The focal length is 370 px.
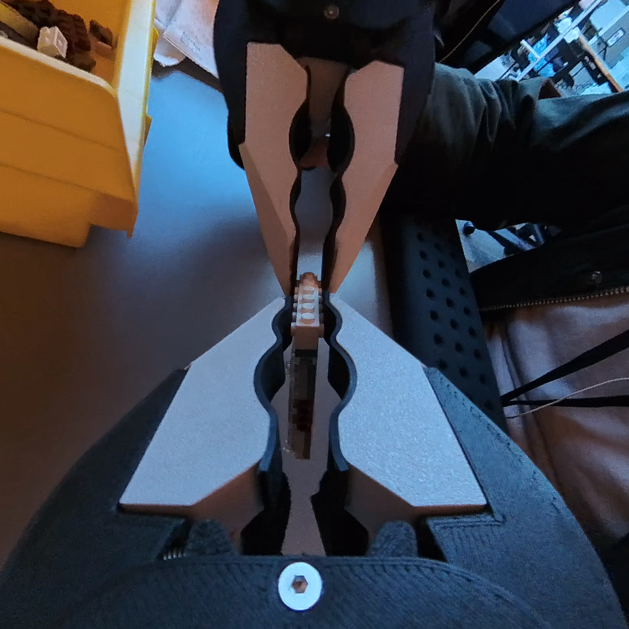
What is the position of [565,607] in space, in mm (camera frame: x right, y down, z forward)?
(35, 41, 49)

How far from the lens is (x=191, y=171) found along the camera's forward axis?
0.838 ft

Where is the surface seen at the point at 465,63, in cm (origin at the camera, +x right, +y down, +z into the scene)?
(42.6, -70.7, 108.2)

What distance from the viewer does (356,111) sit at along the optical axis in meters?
0.156

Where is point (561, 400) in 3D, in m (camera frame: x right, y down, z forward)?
(0.207, 0.073, 0.306)

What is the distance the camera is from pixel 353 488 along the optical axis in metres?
0.069

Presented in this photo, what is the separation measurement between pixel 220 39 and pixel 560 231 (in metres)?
0.383

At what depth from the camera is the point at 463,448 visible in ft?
0.239

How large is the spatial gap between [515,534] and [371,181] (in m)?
0.133

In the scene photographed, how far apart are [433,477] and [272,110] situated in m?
0.146

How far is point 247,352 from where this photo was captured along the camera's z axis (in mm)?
101

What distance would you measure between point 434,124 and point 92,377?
0.330 m

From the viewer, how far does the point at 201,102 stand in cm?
29.4

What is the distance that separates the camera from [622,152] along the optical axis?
0.332 m

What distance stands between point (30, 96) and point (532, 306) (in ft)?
1.324

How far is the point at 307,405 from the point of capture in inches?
5.08

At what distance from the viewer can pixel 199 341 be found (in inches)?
7.87

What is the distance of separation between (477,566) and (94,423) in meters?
0.157
